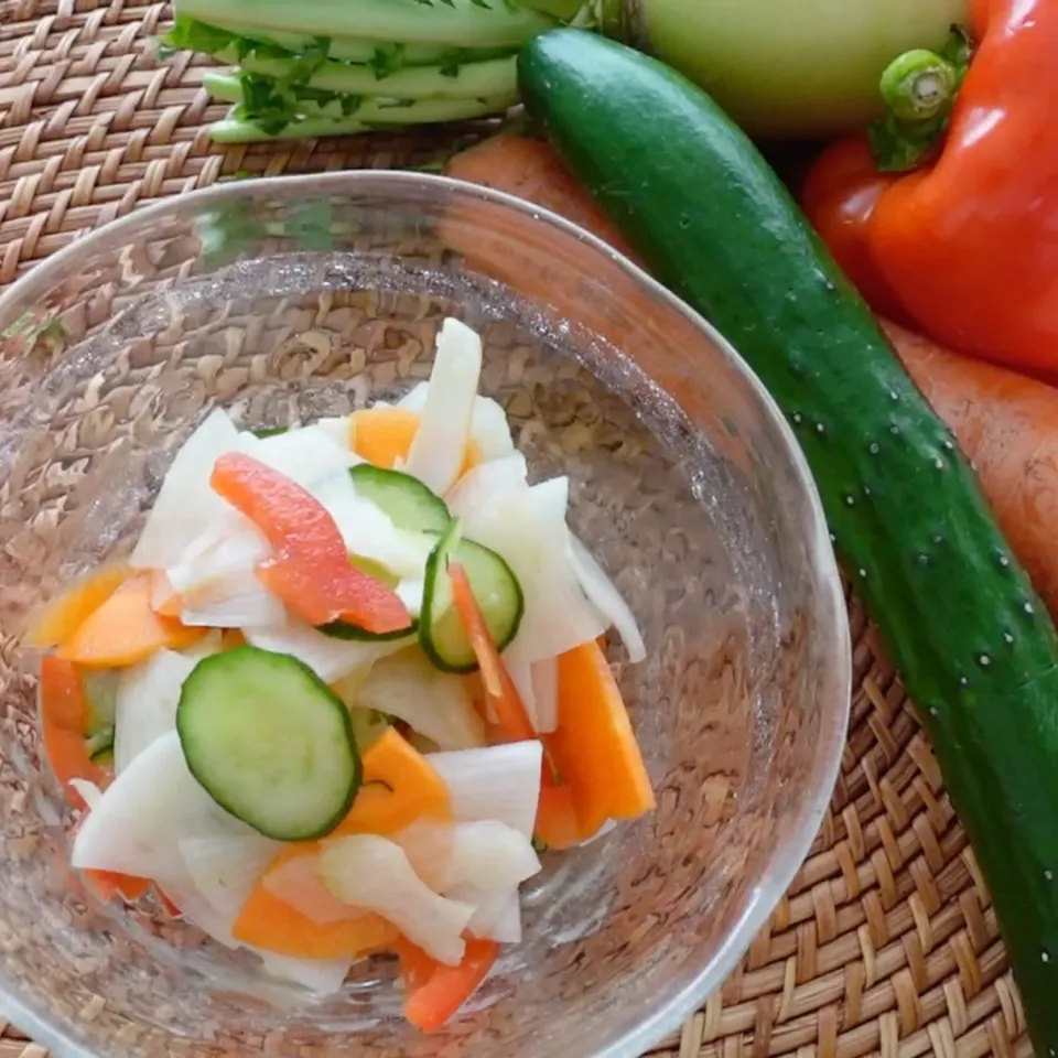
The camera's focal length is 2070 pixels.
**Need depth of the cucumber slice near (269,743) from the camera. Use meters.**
It's about 0.365 m away.

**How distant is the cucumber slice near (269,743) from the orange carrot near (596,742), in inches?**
I get 2.5 in.

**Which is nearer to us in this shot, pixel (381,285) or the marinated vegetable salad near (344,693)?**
The marinated vegetable salad near (344,693).

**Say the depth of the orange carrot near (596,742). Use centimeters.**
Its depth is about 39.2 cm.

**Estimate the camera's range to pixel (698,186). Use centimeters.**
I'd estimate 46.5 cm.

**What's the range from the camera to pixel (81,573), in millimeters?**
Maybe 427 mm.

